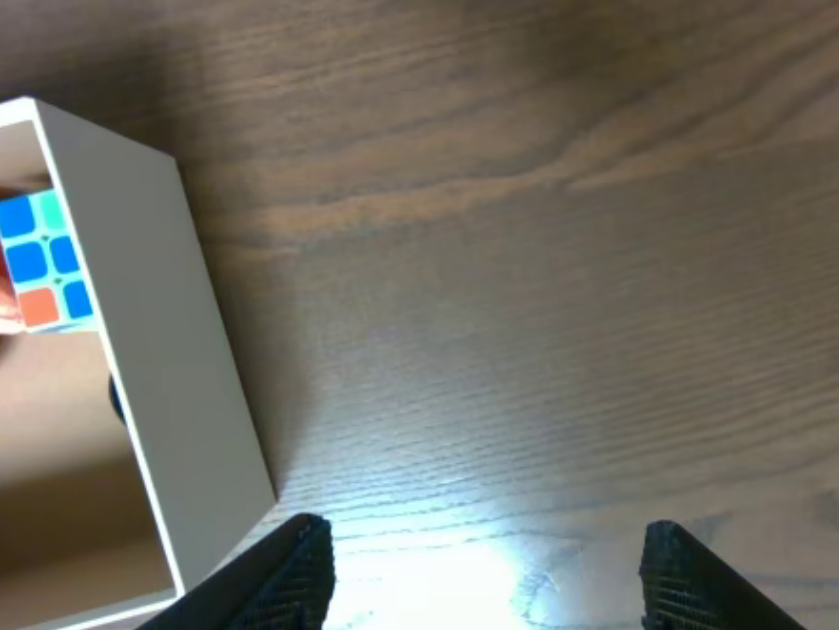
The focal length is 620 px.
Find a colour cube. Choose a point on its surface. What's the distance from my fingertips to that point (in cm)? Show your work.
Where the fingertips would meet: pixel (481, 566), depth ≈ 9.5 cm
Colour cube: pixel (35, 235), depth ≈ 25.4 cm
Forward = object depth - fingertip depth = 25.4 - 9.5 = 15.9 cm
Right of the fingertips ≈ -18.6 cm
Down from the fingertips ≈ -7.8 cm
Total distance = √(forward² + right² + down²) = √(15.9² + (-18.6)² + (-7.8)²) = 25.7 cm
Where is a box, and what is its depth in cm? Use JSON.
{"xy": [101, 507], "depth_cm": 31.9}
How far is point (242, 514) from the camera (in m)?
0.277
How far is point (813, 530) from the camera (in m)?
0.323
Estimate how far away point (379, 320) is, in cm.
31.5
